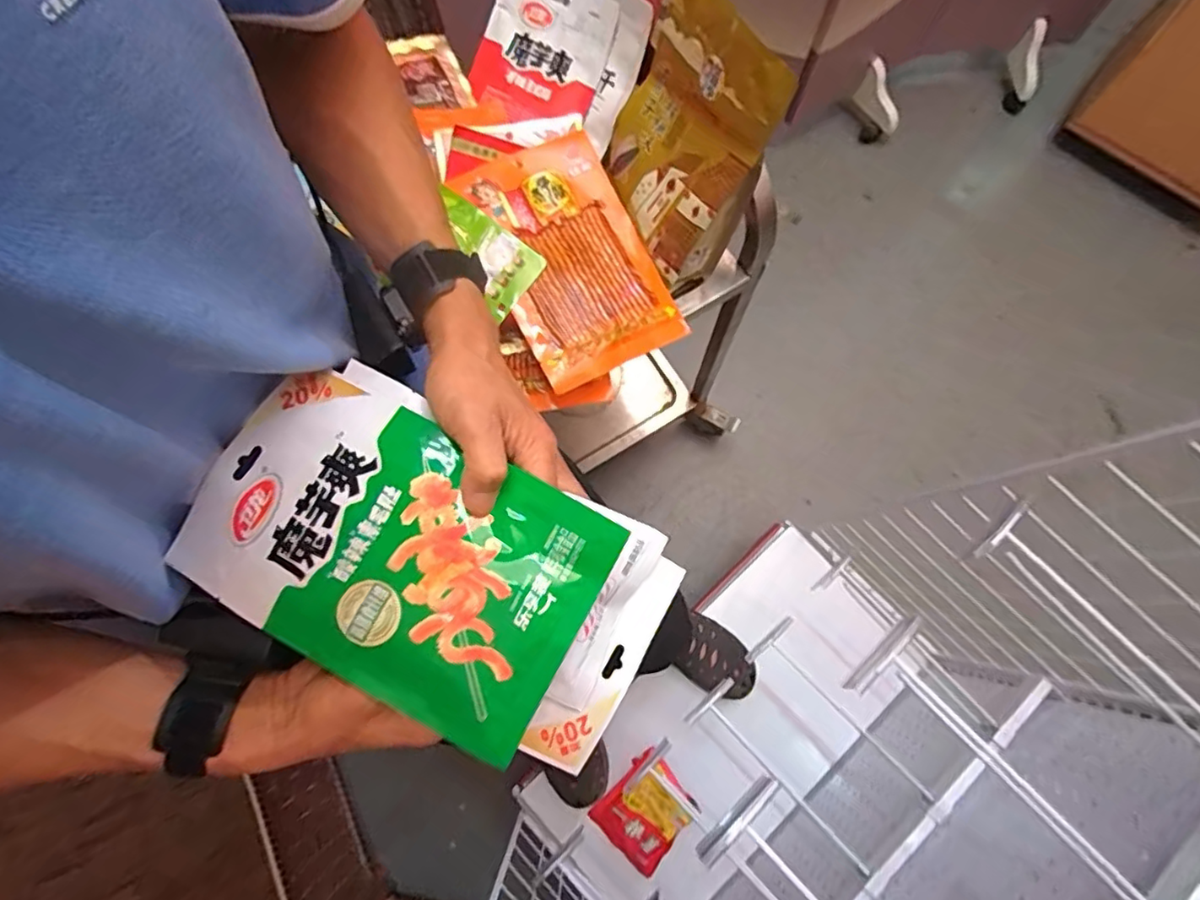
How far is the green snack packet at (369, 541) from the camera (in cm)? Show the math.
Edge pixels: (227, 444), (569, 647)
True span ≈ 23.6 cm
Apparent span = √((569 − 227)² + (647 − 444)²) = 398 px
Focal length ≈ 600 px
Distance from the camera = focal length × true span ÷ apparent span = 600 × 23.6 ÷ 398 = 35.6 cm
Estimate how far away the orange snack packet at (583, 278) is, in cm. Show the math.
Edge pixels: (517, 152), (621, 364)
True span ≈ 26.2 cm
Apparent span = √((621 − 517)² + (364 − 152)²) = 236 px
Distance from the camera = focal length × true span ÷ apparent span = 600 × 26.2 ÷ 236 = 66.6 cm
